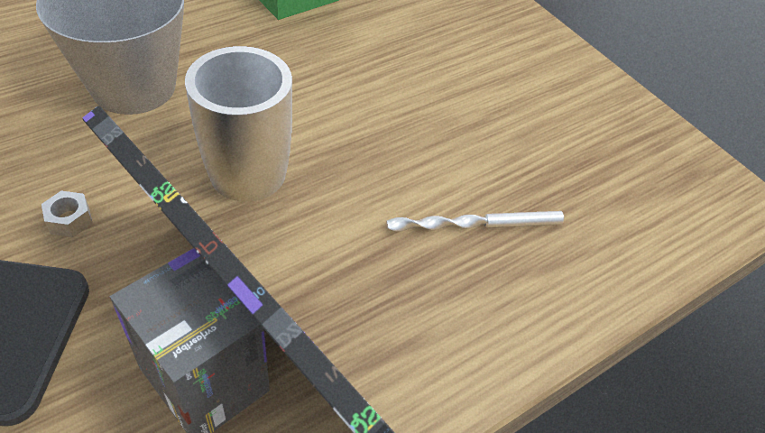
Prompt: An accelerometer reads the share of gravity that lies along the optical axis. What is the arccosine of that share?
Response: 40°.

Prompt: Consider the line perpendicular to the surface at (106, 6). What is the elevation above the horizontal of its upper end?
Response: 13°.

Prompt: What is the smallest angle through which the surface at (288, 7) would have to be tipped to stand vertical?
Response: 0°.

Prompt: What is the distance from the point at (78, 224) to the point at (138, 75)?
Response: 8.5 cm.

